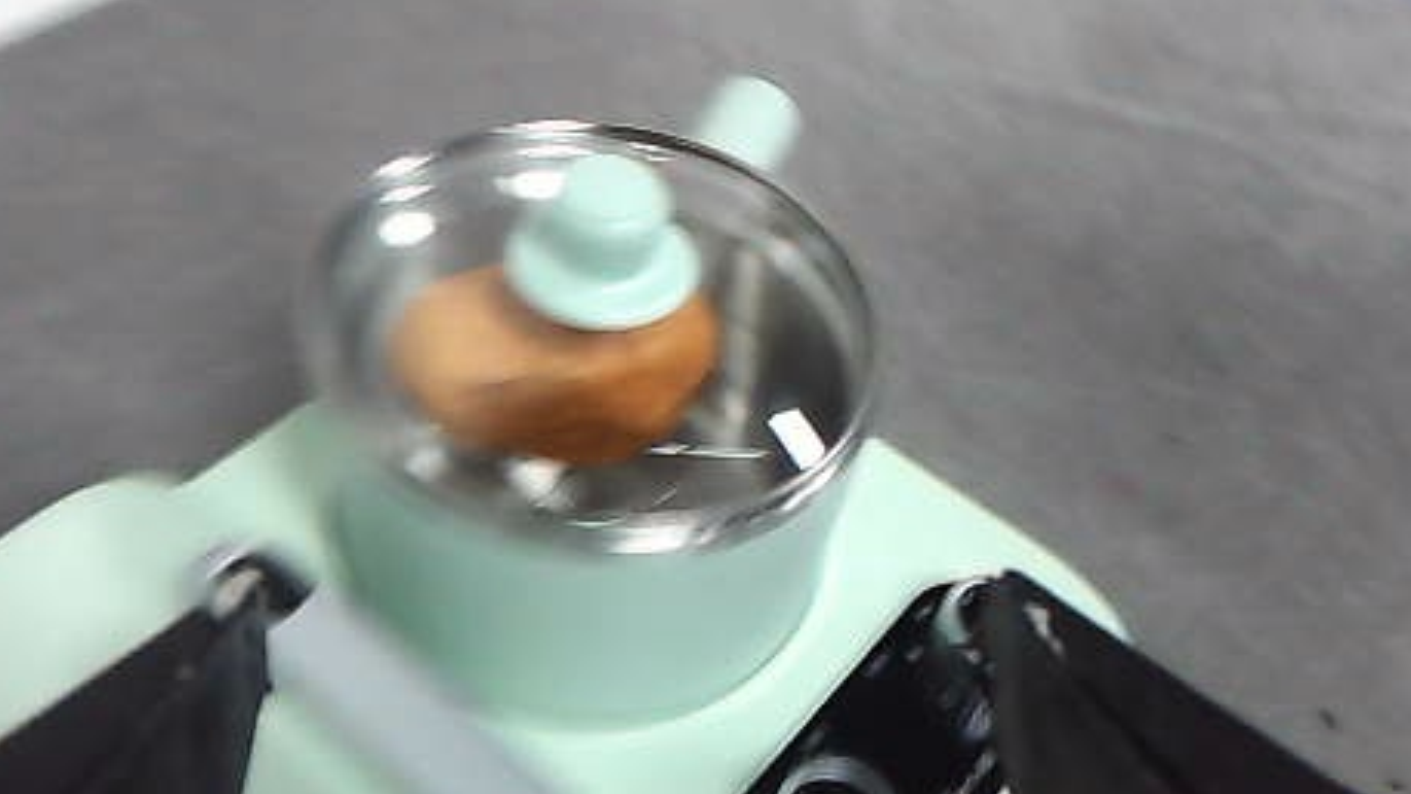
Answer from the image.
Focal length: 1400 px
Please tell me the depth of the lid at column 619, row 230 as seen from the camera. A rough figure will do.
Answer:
The camera is 35 centimetres from the lid at column 619, row 230.
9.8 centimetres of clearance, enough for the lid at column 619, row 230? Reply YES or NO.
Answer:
NO
